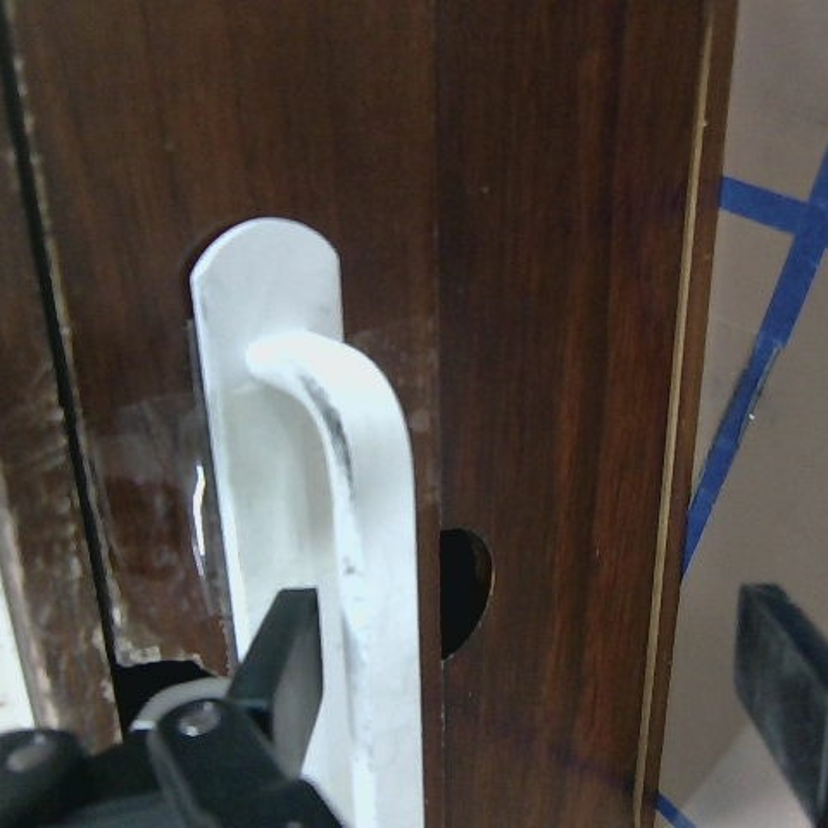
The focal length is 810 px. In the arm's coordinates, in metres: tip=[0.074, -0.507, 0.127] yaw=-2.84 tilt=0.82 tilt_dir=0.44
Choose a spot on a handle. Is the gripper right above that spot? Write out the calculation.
Handle: pixel (335, 520)
Where the gripper would land: (826, 449)
Offset right in the image ≈ -0.009 m
Offset up in the image ≈ 0.027 m, ignoring height (the point only appears below the landing spot because of the viewpoint)
Image right, in the arm's axes = (cos(yaw), sin(yaw)) = (cos(-2.84), sin(-2.84)) = (-0.955, -0.297)
Image up, in the arm's axes = (-sin(yaw), cos(yaw)) = (0.297, -0.955)
Move = offset right * image right + offset up * image up = -0.009 * (-0.955, -0.297) + 0.027 * (0.297, -0.955) = (0.017, -0.023) m
New position = tip + move = (0.074, -0.507) + (0.017, -0.023) = (0.091, -0.530) m
Length of the move = sqrt(0.017^2 + (-0.023)^2) = 0.029 m
Lined up (within 0.02 m)? 0.029 >= 0.02, so no
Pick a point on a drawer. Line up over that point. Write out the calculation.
Drawer: pixel (561, 347)
Where the gripper would land: (826, 449)
Offset right in the image ≈ -0.042 m
Offset up in the image ≈ 0.035 m
Image right, in the arm's axes = (cos(yaw), sin(yaw)) = (cos(-2.84), sin(-2.84)) = (-0.955, -0.297)
Image up, in the arm's axes = (-sin(yaw), cos(yaw)) = (0.297, -0.955)
Move = offset right * image right + offset up * image up = -0.042 * (-0.955, -0.297) + 0.035 * (0.297, -0.955) = (0.051, -0.021) m
New position = tip + move = (0.074, -0.507) + (0.051, -0.021) = (0.125, -0.528) m
Length of the move = sqrt(0.051^2 + (-0.021)^2) = 0.055 m
Lined up before the move (within 0.02 m)? 0.055 >= 0.02, so no
